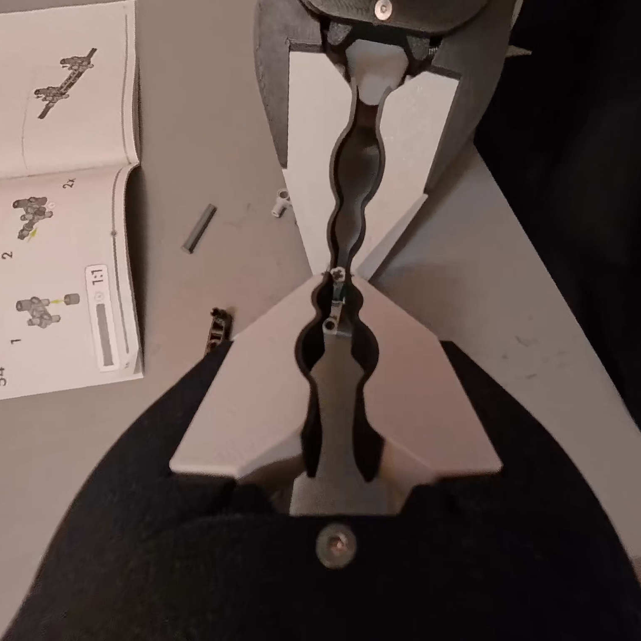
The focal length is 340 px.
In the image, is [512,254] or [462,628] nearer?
[462,628]

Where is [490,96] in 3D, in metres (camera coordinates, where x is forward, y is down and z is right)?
(0.119, -0.083, 0.064)

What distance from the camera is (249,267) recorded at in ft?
0.628

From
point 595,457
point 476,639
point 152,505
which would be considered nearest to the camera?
point 476,639

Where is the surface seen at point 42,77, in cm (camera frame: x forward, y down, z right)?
(22.3, -15.6, -17.6)

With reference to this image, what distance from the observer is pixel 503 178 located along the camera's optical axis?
20.4cm

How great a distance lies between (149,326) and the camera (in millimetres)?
186

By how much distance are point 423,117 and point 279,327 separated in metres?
0.098

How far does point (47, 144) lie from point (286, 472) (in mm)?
247

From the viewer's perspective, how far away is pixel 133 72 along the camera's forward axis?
0.222 metres

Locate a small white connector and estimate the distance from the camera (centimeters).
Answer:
[281,208], 19.5 centimeters

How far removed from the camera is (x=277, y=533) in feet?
0.172

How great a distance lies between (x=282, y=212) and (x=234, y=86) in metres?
0.098

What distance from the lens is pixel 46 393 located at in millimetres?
181

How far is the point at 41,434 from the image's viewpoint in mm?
176

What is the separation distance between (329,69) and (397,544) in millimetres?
147

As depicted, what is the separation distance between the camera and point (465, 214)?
0.193 m

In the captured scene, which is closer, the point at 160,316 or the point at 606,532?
the point at 606,532
